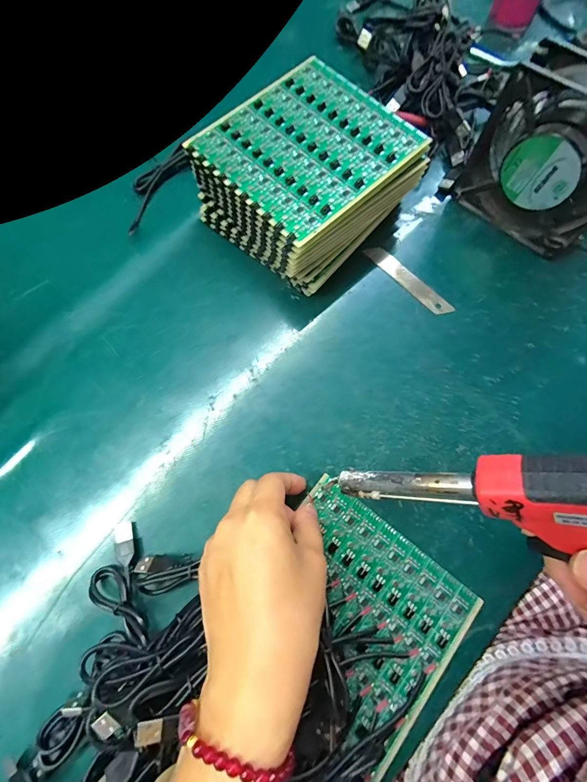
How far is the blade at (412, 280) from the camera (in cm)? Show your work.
Edge pixels: (370, 248), (447, 313)
Physical span: about 9.6 cm
Span in the image = sqrt((447 - 370)^2 + (313 - 248)^2) = 101 px
Focal length: about 350 px
Distance = focal length * physical span / span in the image = 350 * 9.6 / 101 = 33.3 cm
